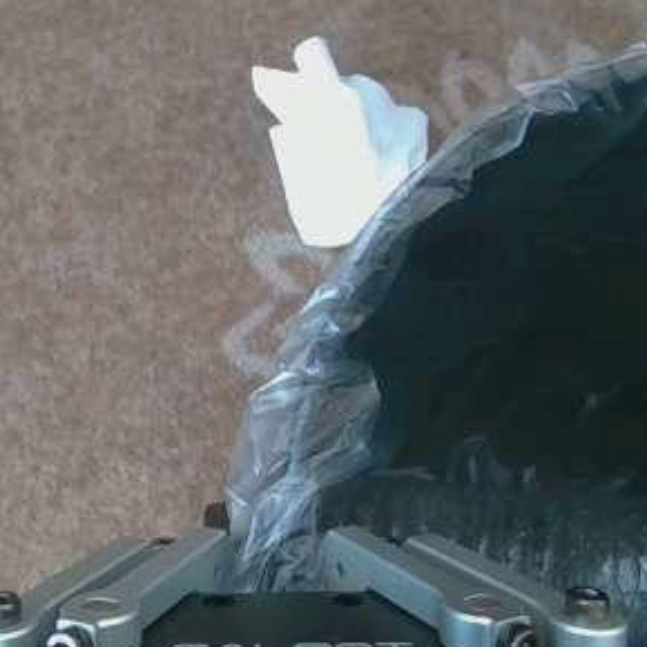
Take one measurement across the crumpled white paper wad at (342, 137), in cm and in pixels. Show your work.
Real size ≈ 9.2 cm
Edges: (275, 156), (427, 114)
Size in pixels = √((427 − 275)² + (156 − 114)²) = 158 px
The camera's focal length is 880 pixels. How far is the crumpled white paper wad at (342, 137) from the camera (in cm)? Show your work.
Depth = focal length × real size ÷ size in pixels = 880 × 9.2 ÷ 158 = 51.2 cm
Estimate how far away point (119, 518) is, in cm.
45.7
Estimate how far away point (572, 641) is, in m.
0.132
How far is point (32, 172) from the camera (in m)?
0.506
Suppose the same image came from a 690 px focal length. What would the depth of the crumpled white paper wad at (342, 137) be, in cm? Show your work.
Depth = focal length × real size ÷ size in pixels = 690 × 9.2 ÷ 158 = 40.2 cm
